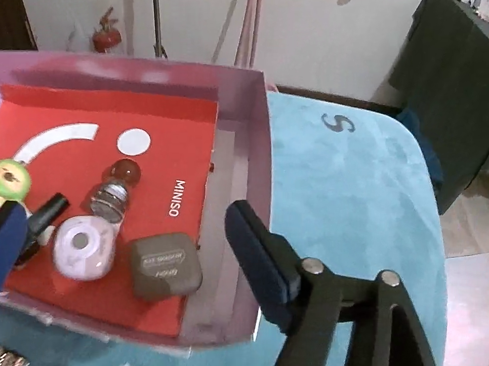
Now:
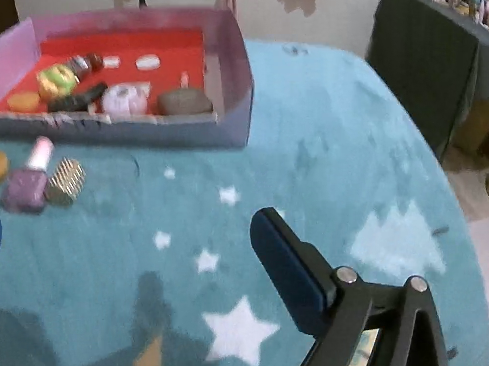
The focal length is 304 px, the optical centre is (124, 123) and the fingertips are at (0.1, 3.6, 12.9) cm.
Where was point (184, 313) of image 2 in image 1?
out of view
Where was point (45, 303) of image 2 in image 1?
out of view
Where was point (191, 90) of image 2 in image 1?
[177, 241]
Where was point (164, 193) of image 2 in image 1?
out of view
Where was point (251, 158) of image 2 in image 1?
[230, 362]
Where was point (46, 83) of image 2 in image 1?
out of view
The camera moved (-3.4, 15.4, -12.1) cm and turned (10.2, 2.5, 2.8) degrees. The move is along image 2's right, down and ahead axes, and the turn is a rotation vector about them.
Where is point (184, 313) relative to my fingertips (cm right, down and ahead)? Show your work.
Same point in image 1: out of view, so can't triangulate
Estimated depth ≈ 14.9 cm
Right of the camera ≈ 3.5 cm
Down from the camera ≈ 11.0 cm
From the fingertips = (right, down, depth) − fingertips = (3.5, 11.0, 14.9) − (0.1, 3.6, 12.9) = (3.4, 7.4, 2.0) cm
Between the fingers? no
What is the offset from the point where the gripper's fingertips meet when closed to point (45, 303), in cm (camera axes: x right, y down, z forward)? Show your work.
Same point in image 1: out of view, so can't triangulate
Estimated depth ≈ 16.3 cm
Right of the camera ≈ -5.0 cm
Down from the camera ≈ 11.4 cm
From the fingertips = (right, down, depth) − fingertips = (-5.0, 11.4, 16.3) − (0.1, 3.6, 12.9) = (-5.1, 7.8, 3.4) cm
Between the fingers? no
